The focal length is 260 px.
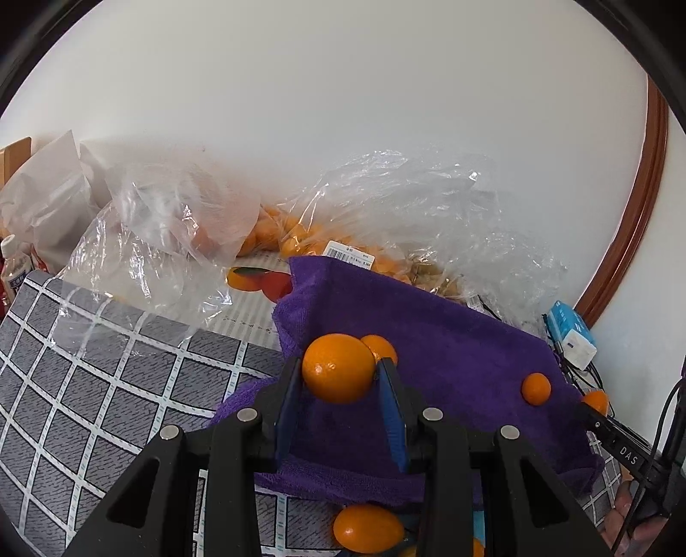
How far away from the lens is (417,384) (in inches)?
8.29

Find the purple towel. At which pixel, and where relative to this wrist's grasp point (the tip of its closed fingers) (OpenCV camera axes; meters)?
(429, 339), offset (0.096, 0.010, 0.135)

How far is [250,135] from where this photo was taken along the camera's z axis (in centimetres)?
30.3

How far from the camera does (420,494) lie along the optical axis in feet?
0.354

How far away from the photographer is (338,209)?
0.311 meters

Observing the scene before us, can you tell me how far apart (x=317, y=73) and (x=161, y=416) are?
0.405 meters

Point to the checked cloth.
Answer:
[107, 386]

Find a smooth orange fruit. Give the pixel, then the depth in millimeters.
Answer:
(339, 369), 102 millimeters

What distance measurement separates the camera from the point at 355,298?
0.846ft

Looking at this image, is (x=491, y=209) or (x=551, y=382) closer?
(x=551, y=382)

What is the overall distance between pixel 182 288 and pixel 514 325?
1.335 ft

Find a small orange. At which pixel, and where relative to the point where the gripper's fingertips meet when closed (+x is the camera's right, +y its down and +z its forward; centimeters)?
[380,347], offset (3.1, 0.3, 6.4)

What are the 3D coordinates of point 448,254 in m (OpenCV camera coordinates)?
(0.151, -0.059, 0.340)

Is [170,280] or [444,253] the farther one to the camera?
[444,253]

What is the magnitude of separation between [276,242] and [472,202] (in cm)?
28.3

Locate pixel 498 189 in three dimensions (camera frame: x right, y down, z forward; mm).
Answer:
(254, -172, 340)

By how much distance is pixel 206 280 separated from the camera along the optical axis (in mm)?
185

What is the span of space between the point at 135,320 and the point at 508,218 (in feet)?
1.674

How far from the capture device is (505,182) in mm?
333

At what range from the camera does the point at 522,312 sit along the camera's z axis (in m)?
0.368

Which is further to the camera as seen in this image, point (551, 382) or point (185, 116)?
point (185, 116)
